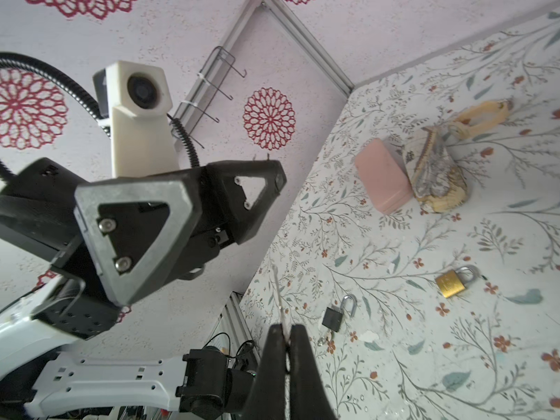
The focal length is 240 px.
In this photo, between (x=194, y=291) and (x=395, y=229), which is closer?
(x=395, y=229)

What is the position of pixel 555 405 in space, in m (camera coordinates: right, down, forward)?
(0.223, 0.148, 0.184)

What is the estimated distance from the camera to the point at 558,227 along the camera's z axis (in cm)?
22.5

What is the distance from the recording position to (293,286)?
524mm

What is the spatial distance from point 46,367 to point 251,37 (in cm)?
77.6

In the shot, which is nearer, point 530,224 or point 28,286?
point 530,224

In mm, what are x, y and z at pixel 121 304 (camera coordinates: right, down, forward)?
(-86, 48, 133)

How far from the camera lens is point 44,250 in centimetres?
19.1

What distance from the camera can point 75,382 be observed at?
1.172 feet

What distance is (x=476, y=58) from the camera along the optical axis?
0.39 metres

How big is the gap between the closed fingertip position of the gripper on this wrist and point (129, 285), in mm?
88

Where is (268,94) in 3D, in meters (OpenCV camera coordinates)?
(-0.033, -0.325, 0.700)

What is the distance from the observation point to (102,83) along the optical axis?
160 mm

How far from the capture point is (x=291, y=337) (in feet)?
0.28

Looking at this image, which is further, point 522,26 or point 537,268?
point 522,26

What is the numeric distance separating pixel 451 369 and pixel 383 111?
488mm

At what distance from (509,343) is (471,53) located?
449mm

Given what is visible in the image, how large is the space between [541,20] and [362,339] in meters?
0.52

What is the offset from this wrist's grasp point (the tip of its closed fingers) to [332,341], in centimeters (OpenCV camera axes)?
(8.3, 15.0, 28.7)

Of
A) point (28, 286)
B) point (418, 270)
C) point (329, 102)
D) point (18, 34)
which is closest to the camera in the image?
point (418, 270)

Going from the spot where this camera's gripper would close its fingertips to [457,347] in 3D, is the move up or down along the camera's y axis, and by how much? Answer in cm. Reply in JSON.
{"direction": "down", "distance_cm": 9.1}

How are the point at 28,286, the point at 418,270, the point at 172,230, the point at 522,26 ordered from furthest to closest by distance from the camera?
the point at 28,286 > the point at 522,26 > the point at 418,270 > the point at 172,230

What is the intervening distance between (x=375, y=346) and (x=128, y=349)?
677 mm

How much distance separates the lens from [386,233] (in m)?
0.39

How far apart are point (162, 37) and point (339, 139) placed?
1.659 feet

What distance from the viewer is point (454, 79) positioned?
1.356ft

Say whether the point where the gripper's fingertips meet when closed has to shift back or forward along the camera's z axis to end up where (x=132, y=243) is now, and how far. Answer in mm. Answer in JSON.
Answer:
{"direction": "forward", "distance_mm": 40}
